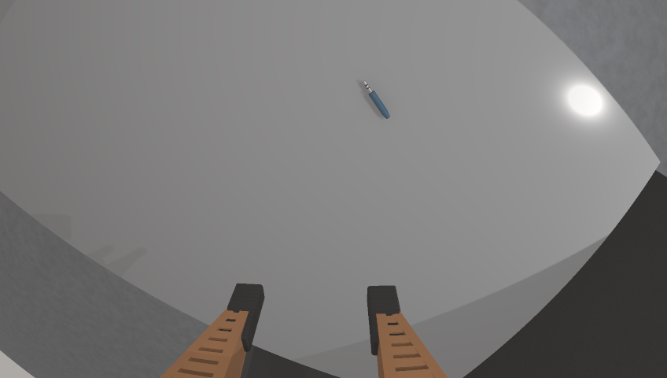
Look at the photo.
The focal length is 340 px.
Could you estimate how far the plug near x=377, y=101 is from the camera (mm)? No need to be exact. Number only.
334
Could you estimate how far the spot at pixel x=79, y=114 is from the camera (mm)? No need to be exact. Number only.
355
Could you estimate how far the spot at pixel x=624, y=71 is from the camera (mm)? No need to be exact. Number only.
1037
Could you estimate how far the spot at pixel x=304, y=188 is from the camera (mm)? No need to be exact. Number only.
387
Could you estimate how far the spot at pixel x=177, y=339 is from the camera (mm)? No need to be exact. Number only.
1802
